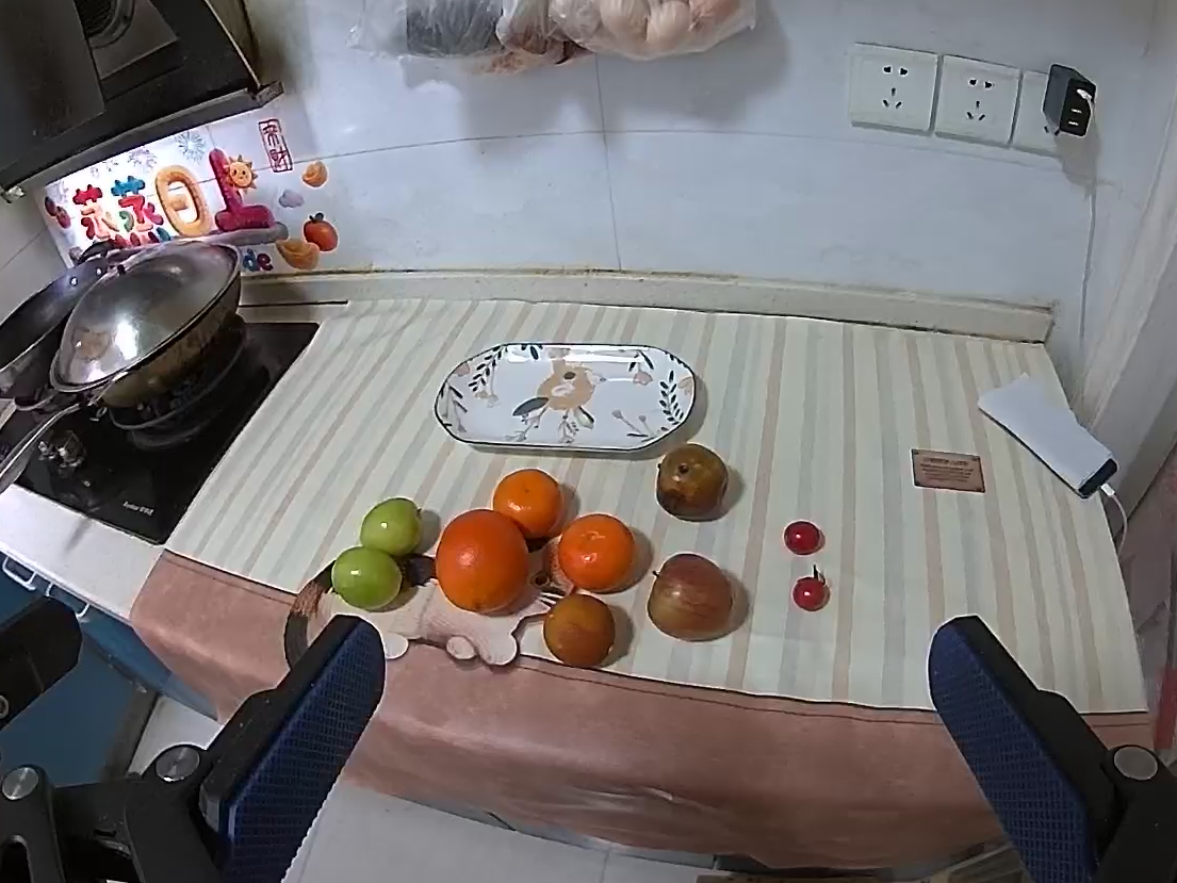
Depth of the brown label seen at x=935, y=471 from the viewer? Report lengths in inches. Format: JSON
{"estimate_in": 23.9}

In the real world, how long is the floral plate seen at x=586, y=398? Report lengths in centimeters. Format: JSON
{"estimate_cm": 27.9}

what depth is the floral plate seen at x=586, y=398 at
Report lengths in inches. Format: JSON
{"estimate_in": 27.5}

